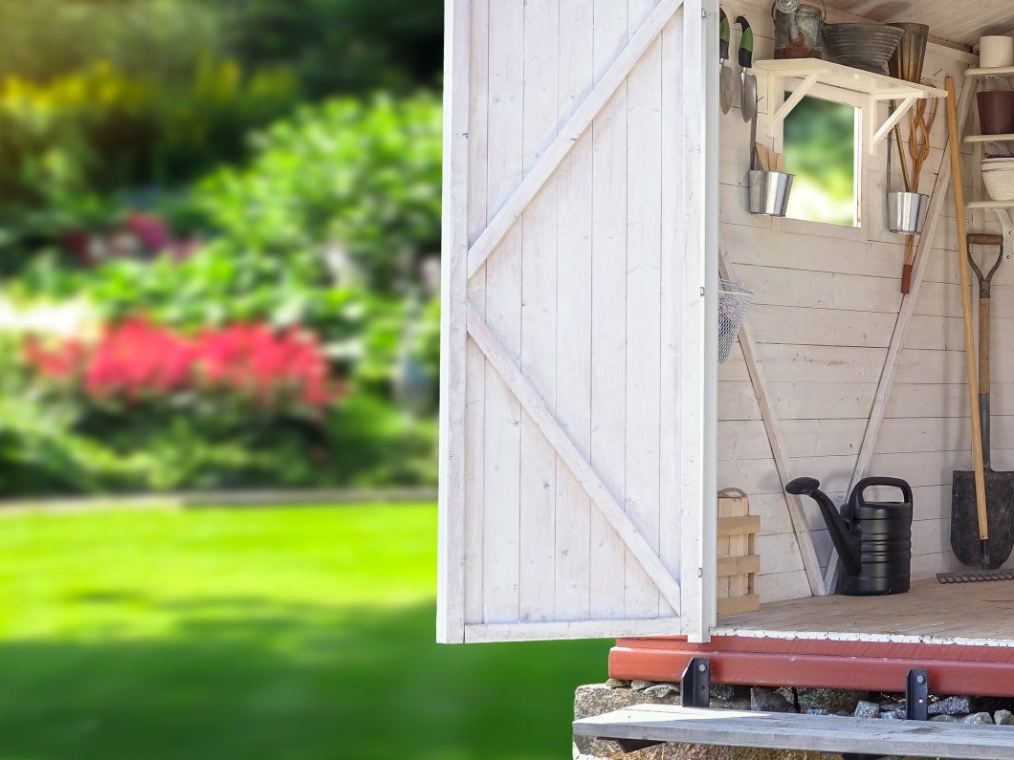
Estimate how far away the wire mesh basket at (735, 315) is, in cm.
643.0
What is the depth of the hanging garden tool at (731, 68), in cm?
653.5
